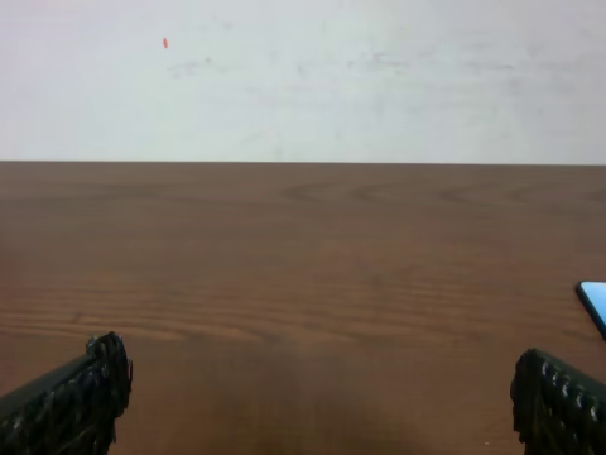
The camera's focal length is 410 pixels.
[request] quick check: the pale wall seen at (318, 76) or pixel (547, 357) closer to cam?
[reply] Pixel (547, 357)
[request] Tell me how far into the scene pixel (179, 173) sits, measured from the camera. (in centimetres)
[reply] 60 centimetres
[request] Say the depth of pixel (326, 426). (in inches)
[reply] 10 inches
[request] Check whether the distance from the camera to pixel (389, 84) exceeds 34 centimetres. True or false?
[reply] True
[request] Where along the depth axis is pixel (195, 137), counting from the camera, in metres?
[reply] 0.61 metres
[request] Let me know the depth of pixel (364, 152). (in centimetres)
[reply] 61 centimetres
